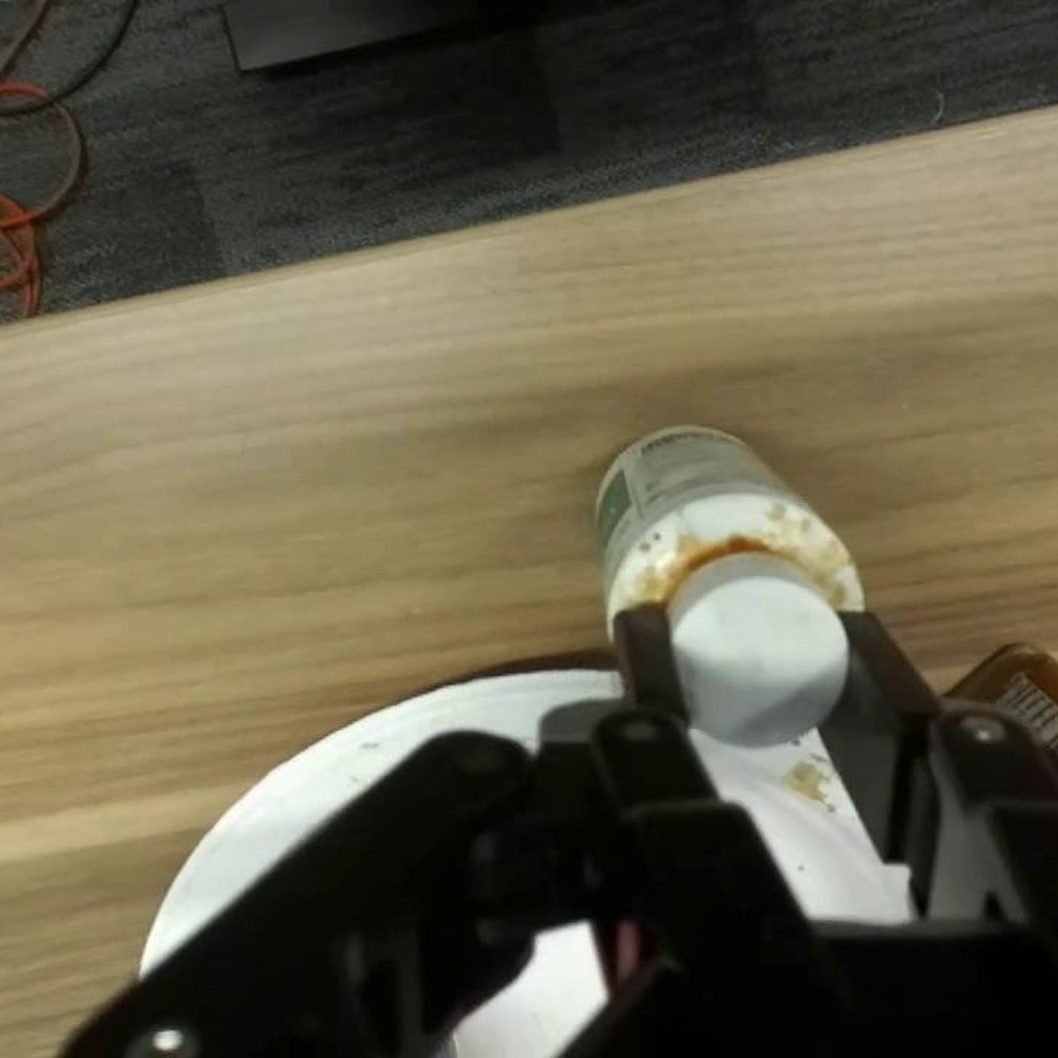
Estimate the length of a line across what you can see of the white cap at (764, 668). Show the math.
Real span ≈ 2.9 cm
Edge pixels: (732, 554), (786, 741)
Apparent span = √((786 − 732)² + (741 − 554)²) = 195 px
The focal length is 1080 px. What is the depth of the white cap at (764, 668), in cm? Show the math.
Depth = focal length × real span ÷ apparent span = 1080 × 2.9 ÷ 195 = 16.1 cm
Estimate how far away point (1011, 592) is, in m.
0.259
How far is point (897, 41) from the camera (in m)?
1.219
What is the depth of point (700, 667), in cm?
15.7
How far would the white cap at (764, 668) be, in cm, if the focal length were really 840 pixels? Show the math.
Depth = focal length × real span ÷ apparent span = 840 × 2.9 ÷ 195 = 12.5 cm
